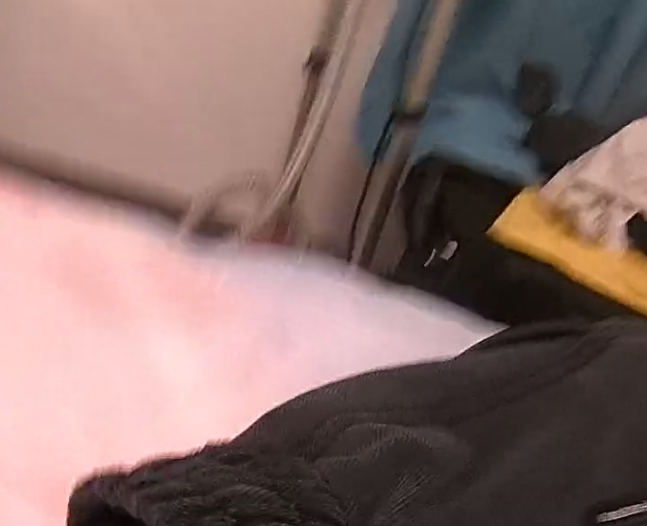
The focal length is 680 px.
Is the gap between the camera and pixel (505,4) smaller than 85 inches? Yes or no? yes
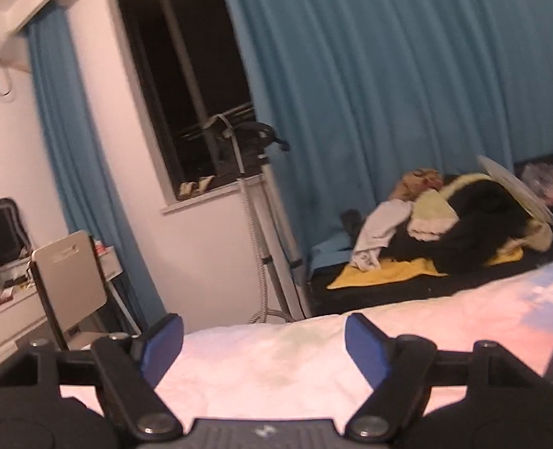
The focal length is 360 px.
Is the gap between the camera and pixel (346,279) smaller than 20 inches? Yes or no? no
